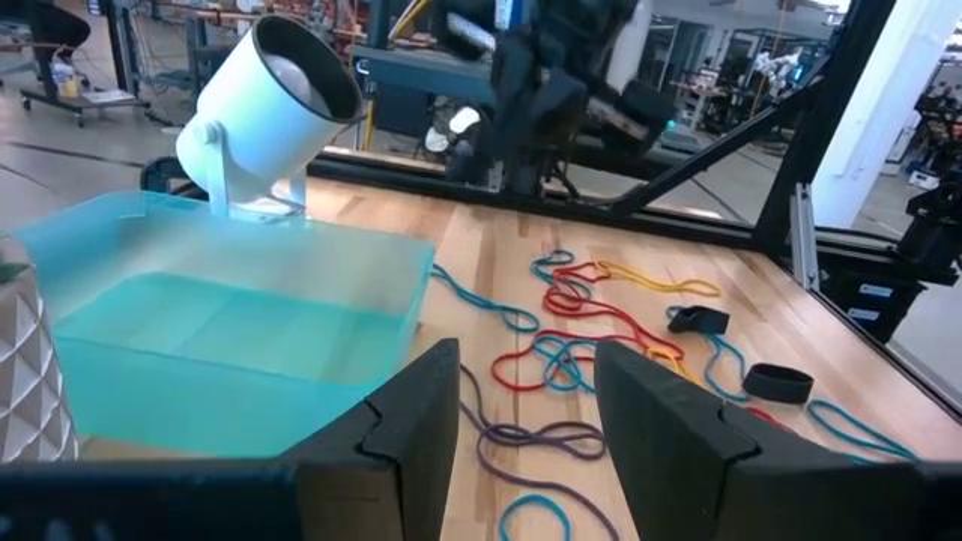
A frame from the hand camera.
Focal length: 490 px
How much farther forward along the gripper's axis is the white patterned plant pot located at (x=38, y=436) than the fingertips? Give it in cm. Approx. 4.1 centimeters.
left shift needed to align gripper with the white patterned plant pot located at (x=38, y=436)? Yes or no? Yes.
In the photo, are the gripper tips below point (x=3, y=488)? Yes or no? No.
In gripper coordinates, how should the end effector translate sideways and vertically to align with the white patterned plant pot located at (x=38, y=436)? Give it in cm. Left 16.6 centimeters, then down 5.5 centimeters.
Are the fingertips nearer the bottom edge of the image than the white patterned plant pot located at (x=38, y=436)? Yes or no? No.
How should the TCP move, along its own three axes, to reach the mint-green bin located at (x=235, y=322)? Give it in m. Left 0.197 meters, then down 0.101 meters, then forward 0.230 meters.
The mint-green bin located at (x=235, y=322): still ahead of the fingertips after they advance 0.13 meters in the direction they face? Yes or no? Yes.
